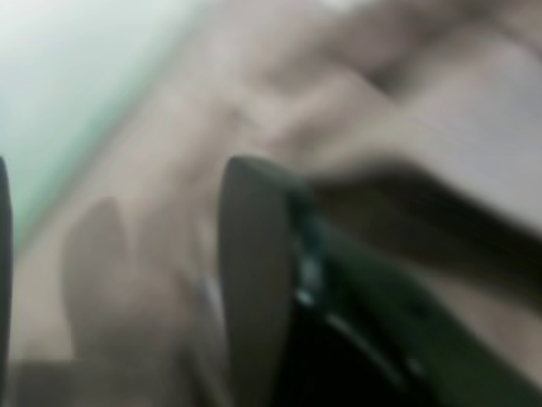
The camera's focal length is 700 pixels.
the point at (151, 207) distance from viewpoint - 175 millimeters
depth of the point at (96, 187) - 176 millimeters
the point at (199, 313) depth value - 165 millimeters
range the point at (455, 290) to the point at (151, 207) - 78 millimeters
3D distance between the point at (96, 187) and the point at (417, 304) - 116 millimeters
the point at (455, 290) vs the point at (417, 304) nearer - the point at (417, 304)
distance from the point at (199, 313) to the point at (167, 242) - 20 millimeters
